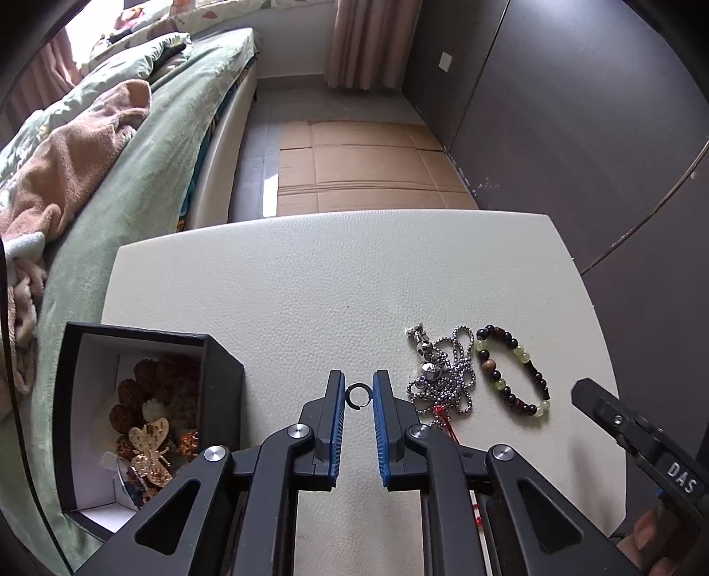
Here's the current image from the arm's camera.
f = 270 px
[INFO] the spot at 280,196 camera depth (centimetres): 78.3
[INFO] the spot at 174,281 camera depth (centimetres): 16.7
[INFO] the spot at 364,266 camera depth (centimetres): 18.9
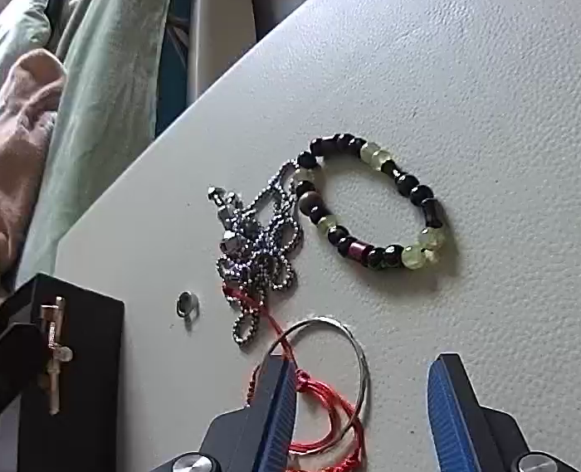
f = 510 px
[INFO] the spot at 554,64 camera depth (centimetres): 14.4
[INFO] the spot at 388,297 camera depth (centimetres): 16.6
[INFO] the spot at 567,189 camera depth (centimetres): 13.0
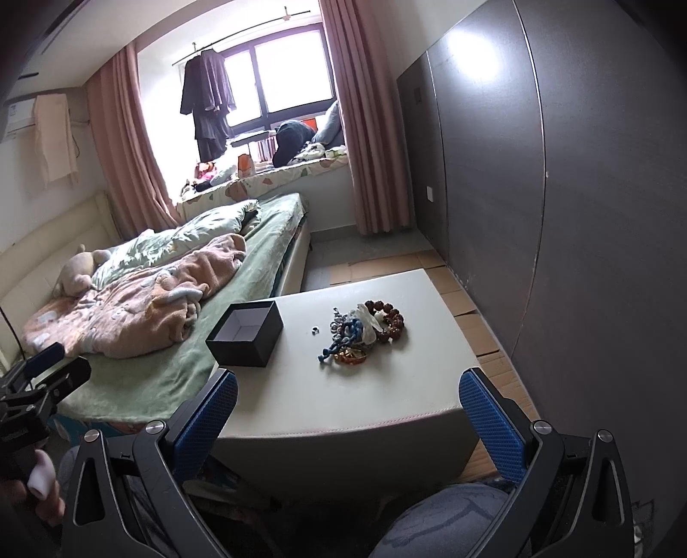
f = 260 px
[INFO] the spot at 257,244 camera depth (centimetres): 96.7
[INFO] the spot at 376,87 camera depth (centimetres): 135.0
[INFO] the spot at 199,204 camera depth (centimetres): 184.5
